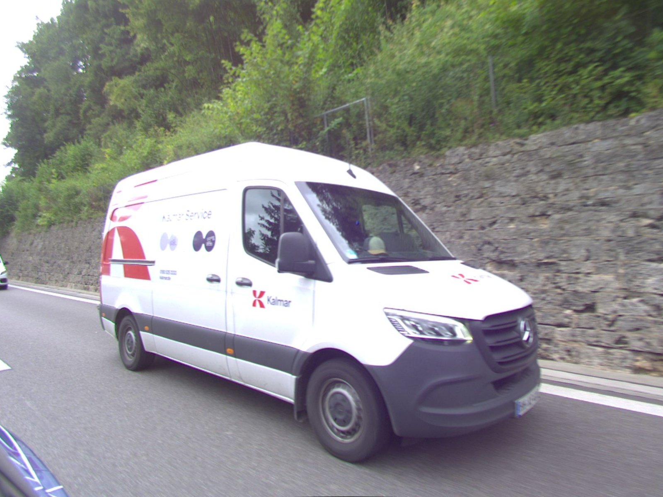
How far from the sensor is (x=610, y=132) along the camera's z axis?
17.4 ft

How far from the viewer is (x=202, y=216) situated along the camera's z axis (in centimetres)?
447

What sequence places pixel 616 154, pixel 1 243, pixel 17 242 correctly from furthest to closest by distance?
pixel 1 243 > pixel 17 242 > pixel 616 154

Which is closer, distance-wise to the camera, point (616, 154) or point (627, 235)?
point (627, 235)

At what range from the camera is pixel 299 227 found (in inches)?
229

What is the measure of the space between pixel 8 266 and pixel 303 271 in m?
33.6

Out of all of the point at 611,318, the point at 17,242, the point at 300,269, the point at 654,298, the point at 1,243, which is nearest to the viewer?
the point at 300,269

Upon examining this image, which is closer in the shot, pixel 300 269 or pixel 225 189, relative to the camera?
pixel 300 269

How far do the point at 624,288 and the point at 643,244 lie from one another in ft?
1.77

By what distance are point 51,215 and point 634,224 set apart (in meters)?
27.2

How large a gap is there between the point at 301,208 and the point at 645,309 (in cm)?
436

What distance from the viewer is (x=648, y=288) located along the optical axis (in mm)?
4604

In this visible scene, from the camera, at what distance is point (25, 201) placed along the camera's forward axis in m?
33.9

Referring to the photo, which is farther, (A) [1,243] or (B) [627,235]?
(A) [1,243]

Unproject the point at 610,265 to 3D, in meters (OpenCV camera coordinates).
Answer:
(3.42, 0.20, 4.93)

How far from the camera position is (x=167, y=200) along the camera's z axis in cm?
485

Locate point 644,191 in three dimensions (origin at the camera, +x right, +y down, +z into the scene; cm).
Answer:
(382, -68, 488)

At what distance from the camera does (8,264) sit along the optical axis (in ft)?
97.1

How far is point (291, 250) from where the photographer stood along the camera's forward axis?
4.32 m

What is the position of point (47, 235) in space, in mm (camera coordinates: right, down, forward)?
(-16027, -749, 24027)

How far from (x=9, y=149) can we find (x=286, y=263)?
3182 inches

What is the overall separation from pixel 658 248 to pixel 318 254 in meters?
3.98

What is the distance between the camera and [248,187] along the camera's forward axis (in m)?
5.23
